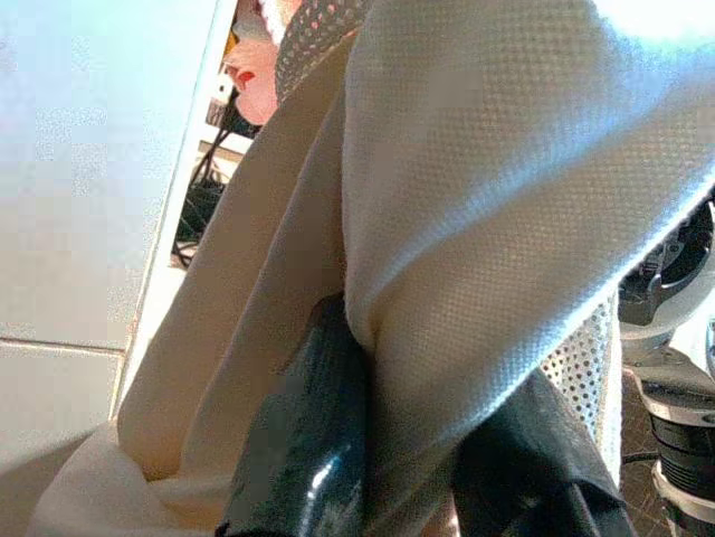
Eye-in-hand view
Prompt: How far is point (73, 99) to the cloth at pixel (504, 201)? Reply in plain English.
Response: The cloth at pixel (504, 201) lies at a distance from point (73, 99) of about 268 mm.

Prompt: Depth reading at point (73, 99)? Reply in plain English.
Response: The distance between the lens and point (73, 99) is 243 mm.

Prompt: I'd like the distance from the camera to the cloth at pixel (504, 201). Reply in plain English.
Response: Measured from the camera, the cloth at pixel (504, 201) is 57 mm away.

Prompt: Compare the depth of point (179, 479) and point (150, 201); which is closer to the camera? Reply in plain English.
Response: When point (179, 479) and point (150, 201) are compared by distance to the camera, the closer is point (179, 479).

Prompt: I need to know which is nearer the camera, point (234, 253) or point (547, 195). Reply in plain English.
Response: Of point (234, 253) and point (547, 195), the shallower in depth is point (547, 195).

Prompt: Say the depth of point (123, 132). Reply in plain English.
Response: The camera sees point (123, 132) at a depth of 259 mm.

